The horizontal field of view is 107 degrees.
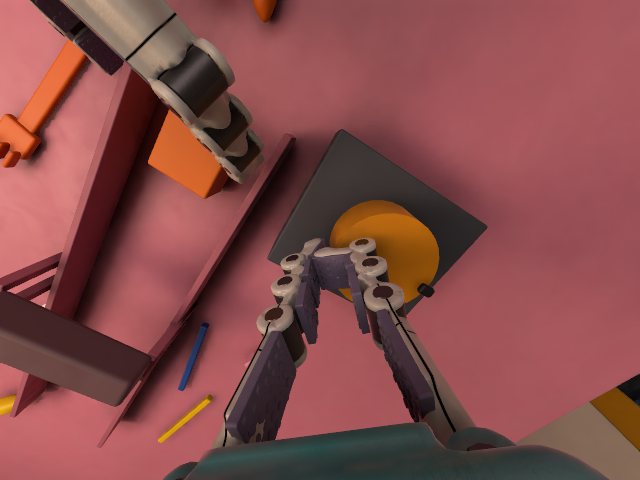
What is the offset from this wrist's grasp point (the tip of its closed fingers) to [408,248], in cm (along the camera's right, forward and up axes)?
(4.9, -0.4, 0.9)

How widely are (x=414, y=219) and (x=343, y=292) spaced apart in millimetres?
65

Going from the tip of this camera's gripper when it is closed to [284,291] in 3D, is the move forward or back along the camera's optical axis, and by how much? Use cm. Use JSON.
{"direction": "back", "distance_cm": 3.9}

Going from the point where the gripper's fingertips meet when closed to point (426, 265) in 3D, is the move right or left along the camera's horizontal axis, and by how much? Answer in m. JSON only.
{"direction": "right", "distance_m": 0.062}

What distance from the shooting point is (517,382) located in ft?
1.009

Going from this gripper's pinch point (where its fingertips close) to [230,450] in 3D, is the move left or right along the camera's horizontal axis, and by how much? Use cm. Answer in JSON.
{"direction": "left", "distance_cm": 2.2}

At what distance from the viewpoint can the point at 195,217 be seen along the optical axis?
0.744 ft

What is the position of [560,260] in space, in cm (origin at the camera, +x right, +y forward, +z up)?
(24.3, 23.9, -2.1)

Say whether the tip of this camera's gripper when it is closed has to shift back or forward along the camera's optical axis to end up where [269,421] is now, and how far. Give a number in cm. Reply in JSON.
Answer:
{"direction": "back", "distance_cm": 7.7}

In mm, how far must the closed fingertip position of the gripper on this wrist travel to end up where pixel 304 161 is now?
102

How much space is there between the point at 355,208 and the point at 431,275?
0.066 m

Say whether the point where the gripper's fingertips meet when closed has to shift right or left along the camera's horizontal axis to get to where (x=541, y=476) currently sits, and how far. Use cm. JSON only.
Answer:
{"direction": "right", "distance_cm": 2.2}

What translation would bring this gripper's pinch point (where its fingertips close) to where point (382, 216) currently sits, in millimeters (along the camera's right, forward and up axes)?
(31, -11, 28)

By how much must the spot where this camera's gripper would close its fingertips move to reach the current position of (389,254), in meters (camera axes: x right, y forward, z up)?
(0.038, -0.002, 0.005)

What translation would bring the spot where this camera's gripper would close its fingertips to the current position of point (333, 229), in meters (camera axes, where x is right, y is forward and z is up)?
(0.005, 0.024, 0.022)

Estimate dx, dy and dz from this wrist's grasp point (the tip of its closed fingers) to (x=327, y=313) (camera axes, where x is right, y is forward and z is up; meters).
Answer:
(0.003, 0.120, -0.069)

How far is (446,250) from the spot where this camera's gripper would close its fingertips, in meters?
0.098

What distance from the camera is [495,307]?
0.861ft

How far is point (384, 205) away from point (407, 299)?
0.065 metres

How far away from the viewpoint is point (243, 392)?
0.067m
